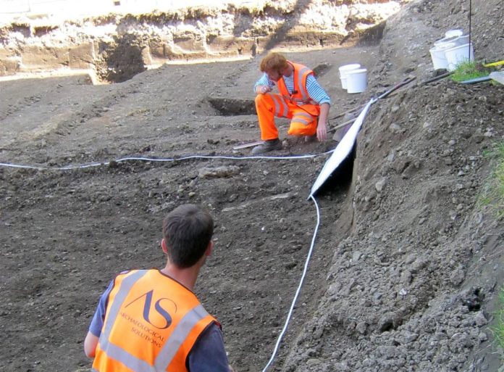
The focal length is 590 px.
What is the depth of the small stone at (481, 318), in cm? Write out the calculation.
Opposite edges: (476, 312), (483, 325)
Actual span ≈ 6.2 cm
Span in the image = √((483 - 476)² + (325 - 312)²) = 15 px
Depth = focal length · actual span / span in the image = 590 · 6.2 / 15 = 243.9 cm
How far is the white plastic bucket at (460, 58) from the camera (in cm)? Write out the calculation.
Opposite edges: (446, 60), (473, 53)
Actual span ≈ 28.1 cm
Span in the image = √((473 - 446)² + (60 - 53)²) = 28 px
Depth = focal length · actual span / span in the image = 590 · 28.1 / 28 = 592.1 cm
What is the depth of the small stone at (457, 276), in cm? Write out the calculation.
Opposite edges: (457, 269), (457, 285)
Actual span ≈ 8.0 cm
Span in the image = 285 - 269 = 16 px
Depth = focal length · actual span / span in the image = 590 · 8.0 / 16 = 295.0 cm
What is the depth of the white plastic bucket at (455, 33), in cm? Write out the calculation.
Opposite edges: (444, 34), (463, 31)
Actual span ≈ 22.3 cm
Span in the image = √((463 - 444)² + (34 - 31)²) = 19 px
Depth = focal length · actual span / span in the image = 590 · 22.3 / 19 = 692.5 cm
